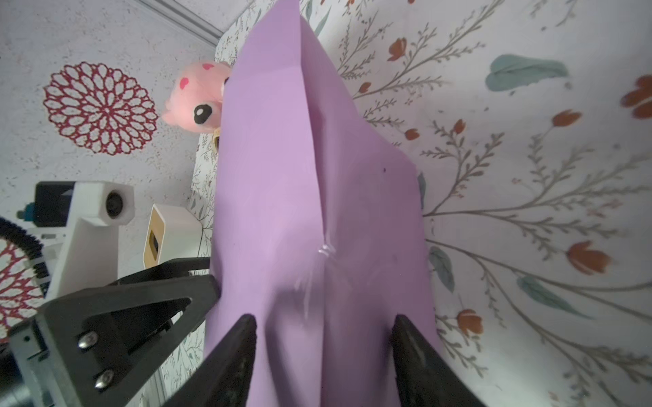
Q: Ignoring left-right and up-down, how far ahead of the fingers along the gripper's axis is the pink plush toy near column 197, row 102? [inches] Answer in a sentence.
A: The forward offset of the pink plush toy near column 197, row 102 from the gripper's fingertips along the gripper's axis is 10.7 in.
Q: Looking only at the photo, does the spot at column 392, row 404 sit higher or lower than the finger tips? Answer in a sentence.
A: The spot at column 392, row 404 is lower in the photo.
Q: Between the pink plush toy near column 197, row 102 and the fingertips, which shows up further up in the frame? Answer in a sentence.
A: The pink plush toy near column 197, row 102 is further up in the frame.
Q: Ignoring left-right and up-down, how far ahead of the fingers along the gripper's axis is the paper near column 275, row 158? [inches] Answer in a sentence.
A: The forward offset of the paper near column 275, row 158 from the gripper's fingertips along the gripper's axis is 1.5 in.
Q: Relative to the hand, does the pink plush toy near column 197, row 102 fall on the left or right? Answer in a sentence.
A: The side of the gripper that the pink plush toy near column 197, row 102 is on is the left.
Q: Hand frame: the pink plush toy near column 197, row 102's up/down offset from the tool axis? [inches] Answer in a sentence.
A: Measured in the wrist cam image, the pink plush toy near column 197, row 102's vertical distance from the end effector's aim line is 2.2 in up.
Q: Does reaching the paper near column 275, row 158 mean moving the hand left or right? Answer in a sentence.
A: Relative to the end effector, the paper near column 275, row 158 falls on the left.
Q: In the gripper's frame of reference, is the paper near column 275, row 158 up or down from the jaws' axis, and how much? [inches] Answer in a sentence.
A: The up/down offset of the paper near column 275, row 158 from the tool axis, in the gripper's frame, is 2.2 in up.
